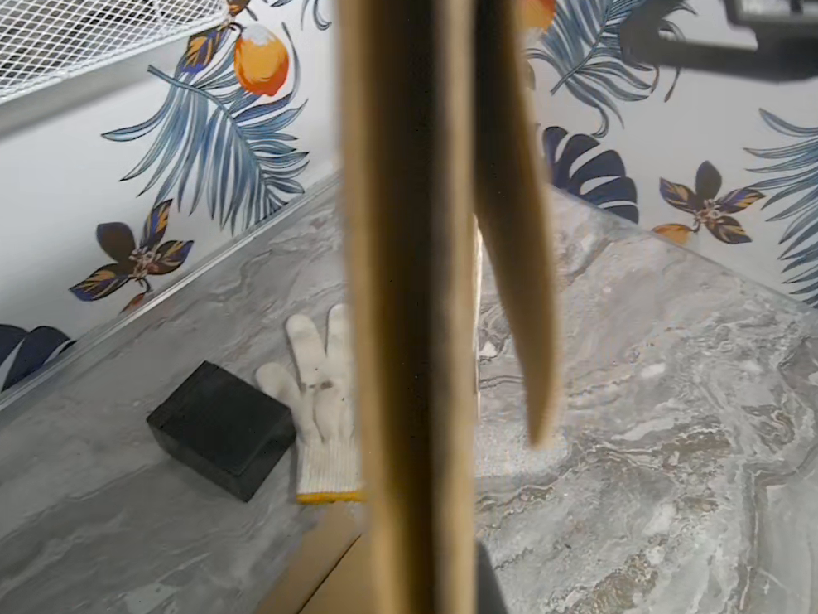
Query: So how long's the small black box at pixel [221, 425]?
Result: I'd say 111 millimetres.
